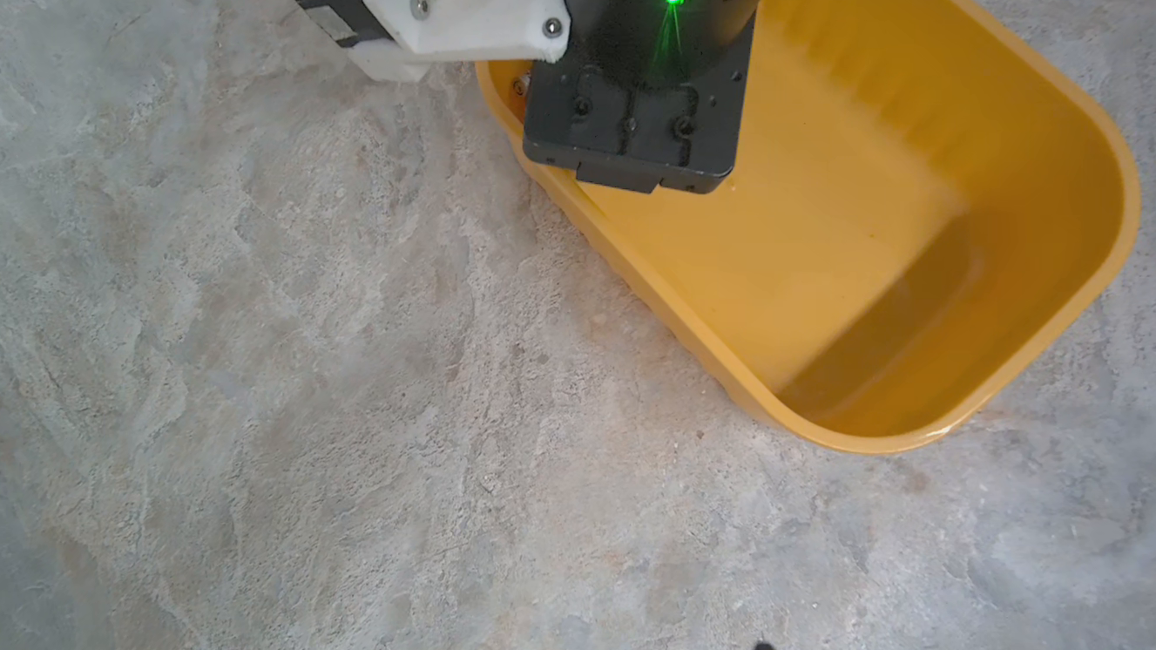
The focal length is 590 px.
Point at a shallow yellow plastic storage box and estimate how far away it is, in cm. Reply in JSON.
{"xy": [916, 230], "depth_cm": 27.3}
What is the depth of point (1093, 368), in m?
0.26
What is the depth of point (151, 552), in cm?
28.9
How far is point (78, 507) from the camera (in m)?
0.30
